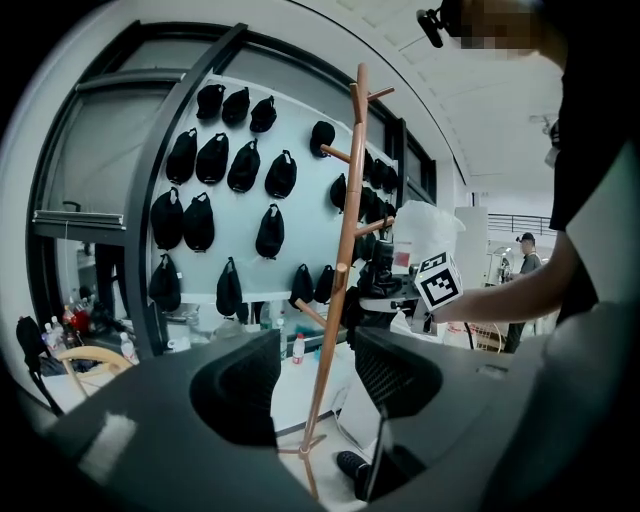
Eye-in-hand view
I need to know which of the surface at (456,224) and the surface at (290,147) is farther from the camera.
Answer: The surface at (290,147)
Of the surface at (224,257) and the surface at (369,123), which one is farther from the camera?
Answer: The surface at (369,123)
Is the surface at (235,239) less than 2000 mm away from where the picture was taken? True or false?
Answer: True
